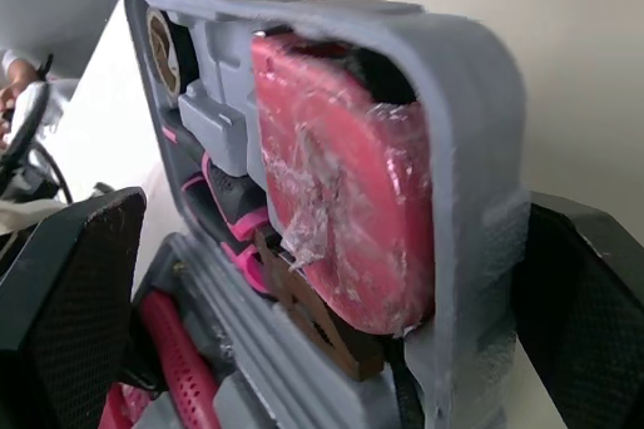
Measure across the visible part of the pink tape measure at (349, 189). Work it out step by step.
Real size ≈ 4.7 cm
Opposite edges: (336, 65), (366, 332)
Apparent size = sqrt((366 - 336)^2 + (332 - 65)^2) = 269 px
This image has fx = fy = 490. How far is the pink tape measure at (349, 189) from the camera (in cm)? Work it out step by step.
Depth = focal length * real size / apparent size = 490 * 4.7 / 269 = 8.6 cm
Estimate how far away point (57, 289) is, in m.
0.06
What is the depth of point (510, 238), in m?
0.07
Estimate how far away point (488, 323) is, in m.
0.08
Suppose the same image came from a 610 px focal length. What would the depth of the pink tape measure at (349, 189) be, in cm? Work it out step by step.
Depth = focal length * real size / apparent size = 610 * 4.7 / 269 = 10.7 cm
